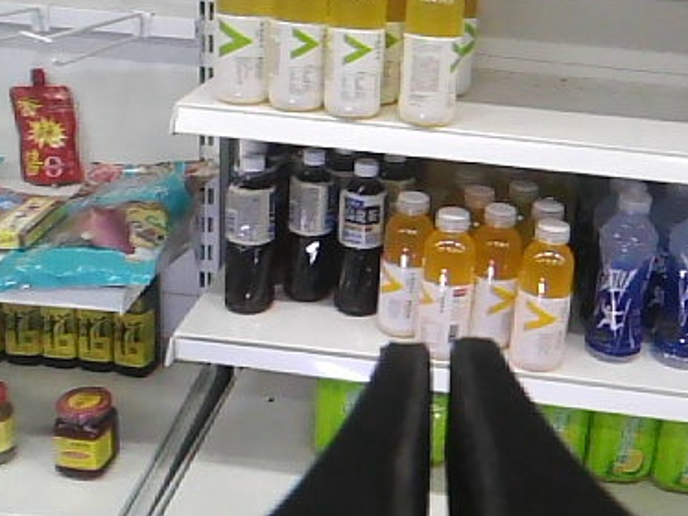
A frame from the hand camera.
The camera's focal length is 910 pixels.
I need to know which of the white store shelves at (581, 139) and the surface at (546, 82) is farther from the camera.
The surface at (546, 82) lies farther out.
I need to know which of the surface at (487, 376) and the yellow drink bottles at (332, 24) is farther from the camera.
The yellow drink bottles at (332, 24) lies farther out.
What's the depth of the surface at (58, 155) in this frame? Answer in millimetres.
I'd estimate 1428 mm.
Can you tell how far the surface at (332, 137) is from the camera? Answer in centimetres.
It's 101.8 cm away.
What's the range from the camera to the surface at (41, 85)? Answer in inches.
55.2 in.
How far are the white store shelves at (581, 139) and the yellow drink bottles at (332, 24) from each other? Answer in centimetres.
approx 30.9 cm
